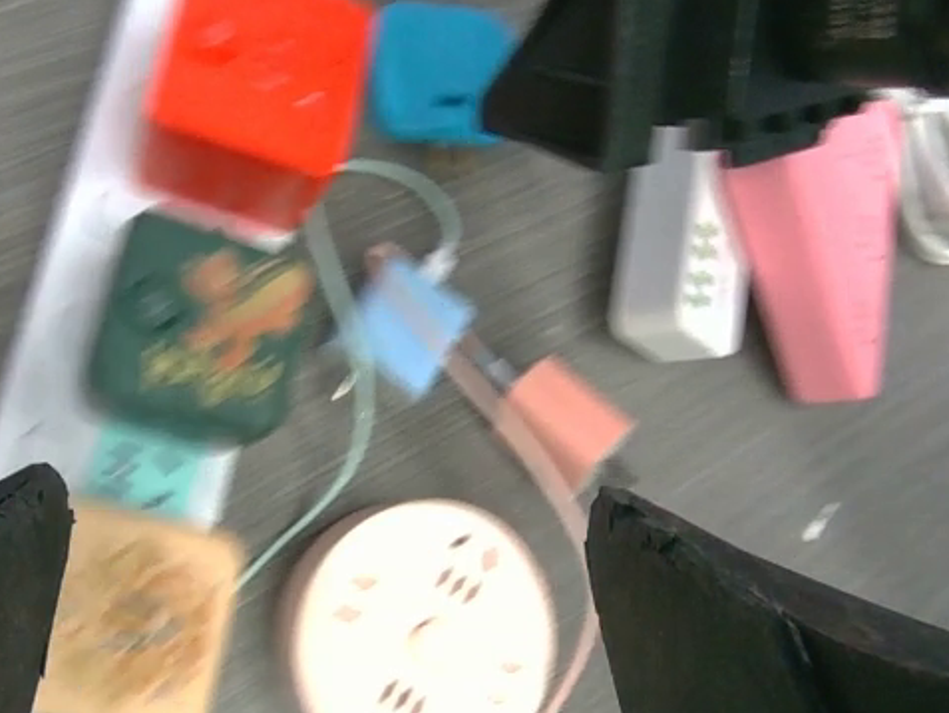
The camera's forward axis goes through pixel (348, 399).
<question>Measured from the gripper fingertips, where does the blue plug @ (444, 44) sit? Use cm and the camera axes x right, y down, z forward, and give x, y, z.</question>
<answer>(4.4, -16.8, 21.1)</answer>
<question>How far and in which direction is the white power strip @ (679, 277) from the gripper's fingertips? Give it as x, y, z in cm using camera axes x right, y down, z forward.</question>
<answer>(13.8, -6.8, 20.0)</answer>
